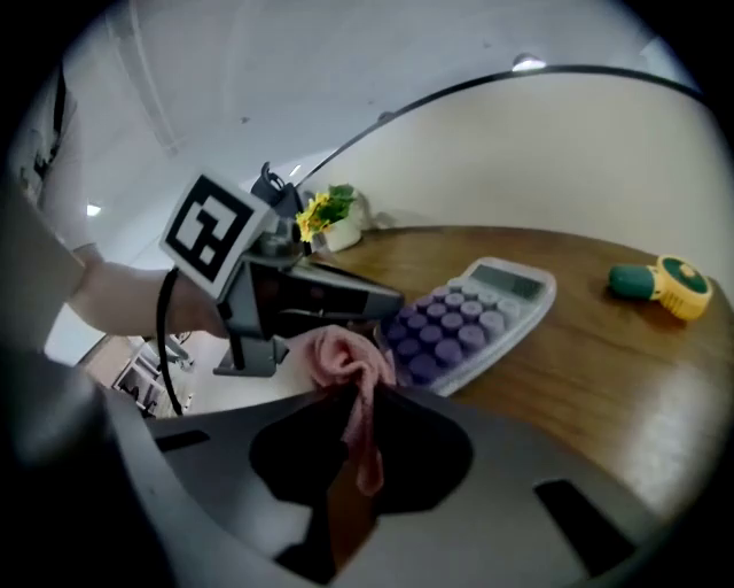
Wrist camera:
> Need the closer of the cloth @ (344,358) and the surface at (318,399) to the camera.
surface at (318,399)
